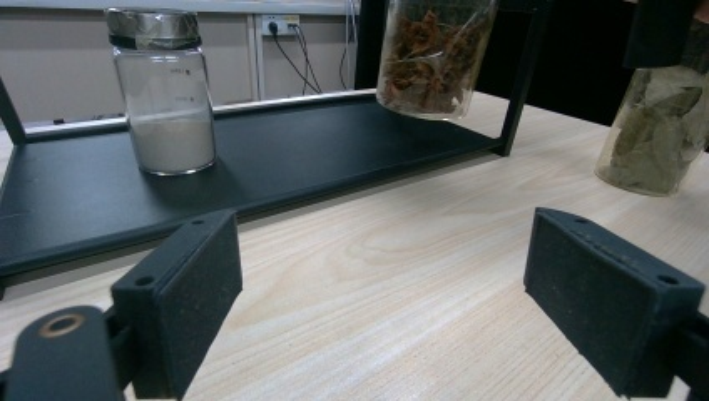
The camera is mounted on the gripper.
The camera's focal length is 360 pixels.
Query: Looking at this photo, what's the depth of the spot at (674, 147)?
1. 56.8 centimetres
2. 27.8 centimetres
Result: 2.
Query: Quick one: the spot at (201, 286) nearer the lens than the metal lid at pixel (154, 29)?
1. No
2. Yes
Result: 2.
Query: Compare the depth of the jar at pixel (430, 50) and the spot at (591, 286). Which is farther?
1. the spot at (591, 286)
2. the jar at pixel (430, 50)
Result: 2.
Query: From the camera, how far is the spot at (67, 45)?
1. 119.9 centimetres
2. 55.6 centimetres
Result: 1.
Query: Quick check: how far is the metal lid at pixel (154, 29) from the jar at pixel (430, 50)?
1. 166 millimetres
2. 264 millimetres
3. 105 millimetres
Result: 1.
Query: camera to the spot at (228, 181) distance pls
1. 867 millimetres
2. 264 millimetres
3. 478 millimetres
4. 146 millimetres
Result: 2.
